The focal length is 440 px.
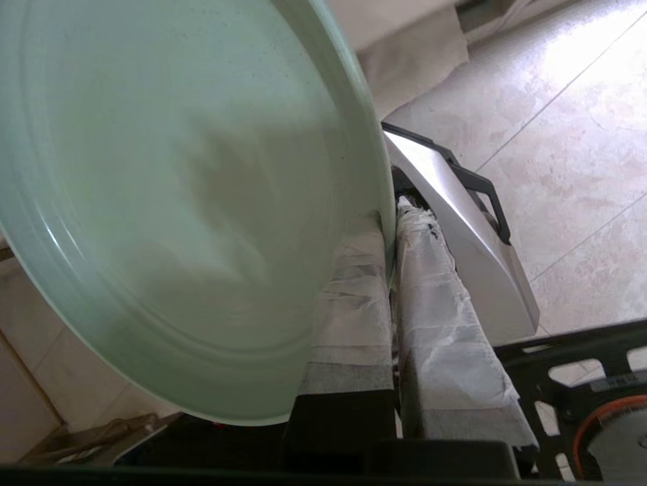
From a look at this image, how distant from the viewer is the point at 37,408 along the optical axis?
199.9 cm

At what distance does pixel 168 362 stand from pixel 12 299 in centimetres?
199.9

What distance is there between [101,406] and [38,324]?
44.7cm

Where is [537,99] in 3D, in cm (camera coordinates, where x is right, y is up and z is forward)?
(52.2, 34.9, 101.8)

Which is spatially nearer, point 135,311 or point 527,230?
point 135,311

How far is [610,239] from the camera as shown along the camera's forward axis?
1100 mm

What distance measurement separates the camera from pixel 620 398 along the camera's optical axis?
10.57 inches

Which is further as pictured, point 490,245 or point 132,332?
point 490,245

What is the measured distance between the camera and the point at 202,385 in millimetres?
207

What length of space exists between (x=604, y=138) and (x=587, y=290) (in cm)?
42.6

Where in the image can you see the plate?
(156,203)

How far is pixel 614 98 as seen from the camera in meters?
0.973

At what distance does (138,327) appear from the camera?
0.216m

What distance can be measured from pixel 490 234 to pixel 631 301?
581mm

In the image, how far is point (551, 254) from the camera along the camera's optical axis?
45.51 inches

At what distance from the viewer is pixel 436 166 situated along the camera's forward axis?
2.976 ft

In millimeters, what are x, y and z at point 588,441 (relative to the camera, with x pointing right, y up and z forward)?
(173, -129, 269)

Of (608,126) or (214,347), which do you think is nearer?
(214,347)
